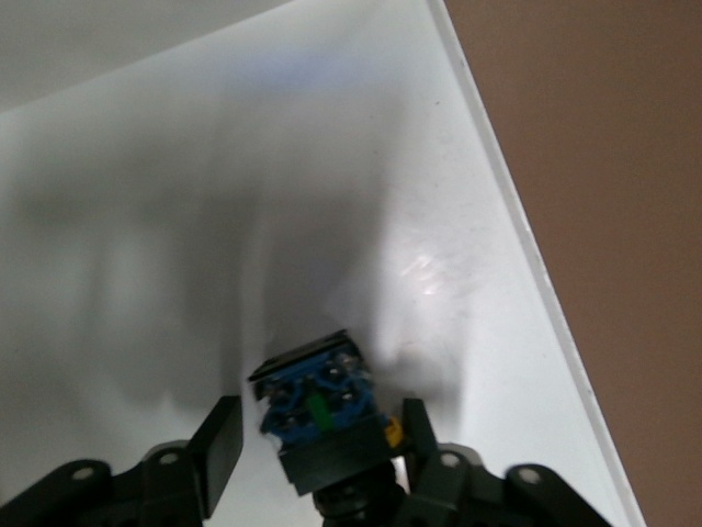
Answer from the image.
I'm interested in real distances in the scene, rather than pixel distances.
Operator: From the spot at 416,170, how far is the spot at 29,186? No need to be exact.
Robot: ~14 cm
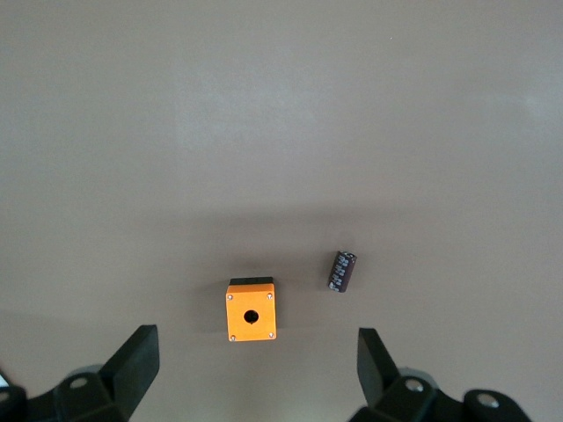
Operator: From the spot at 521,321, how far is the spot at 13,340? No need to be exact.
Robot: ~87 cm
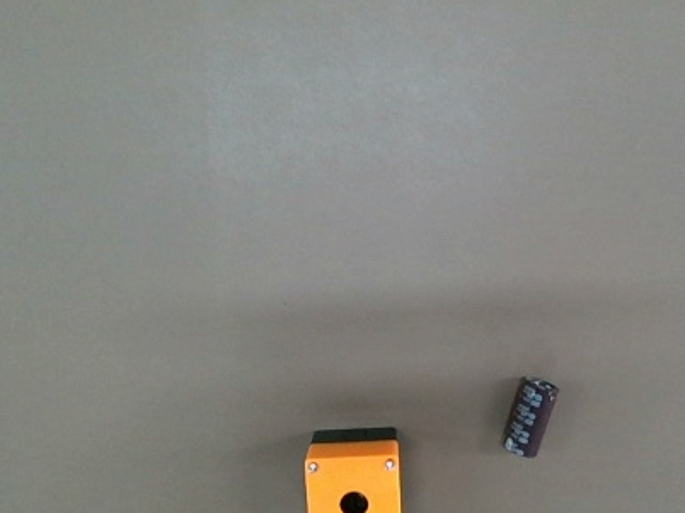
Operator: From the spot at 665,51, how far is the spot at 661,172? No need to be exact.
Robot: ~9 cm
